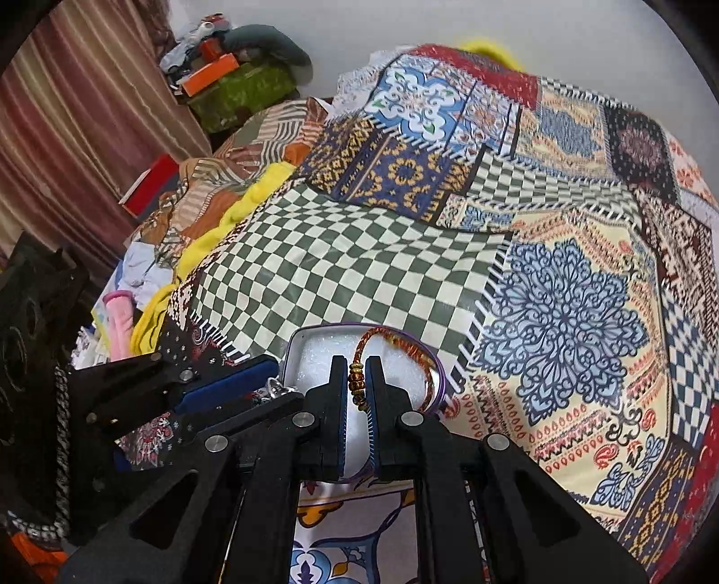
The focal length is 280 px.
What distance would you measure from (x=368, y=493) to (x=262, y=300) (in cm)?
16.9

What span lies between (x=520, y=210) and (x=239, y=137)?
0.95 metres

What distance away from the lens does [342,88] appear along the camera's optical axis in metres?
0.37

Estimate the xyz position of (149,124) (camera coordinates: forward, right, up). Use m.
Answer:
(1.034, -1.138, 0.982)

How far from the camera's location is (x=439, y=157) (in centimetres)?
29.3

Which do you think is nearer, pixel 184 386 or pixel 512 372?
pixel 184 386

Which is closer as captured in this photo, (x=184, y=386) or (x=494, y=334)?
(x=184, y=386)

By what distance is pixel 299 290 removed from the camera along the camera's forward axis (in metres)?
0.23

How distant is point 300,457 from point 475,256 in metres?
0.18

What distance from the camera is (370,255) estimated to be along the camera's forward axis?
0.726 ft

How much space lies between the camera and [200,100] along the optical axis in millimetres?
1009

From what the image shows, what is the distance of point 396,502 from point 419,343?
96mm

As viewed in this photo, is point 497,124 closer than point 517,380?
No

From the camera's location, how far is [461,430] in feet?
0.47

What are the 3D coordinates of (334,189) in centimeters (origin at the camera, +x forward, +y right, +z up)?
(29.5, -1.7, 12.0)

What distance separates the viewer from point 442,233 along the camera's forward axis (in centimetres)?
23.5

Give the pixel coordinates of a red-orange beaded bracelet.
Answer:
[396, 344]

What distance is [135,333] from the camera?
0.46 m
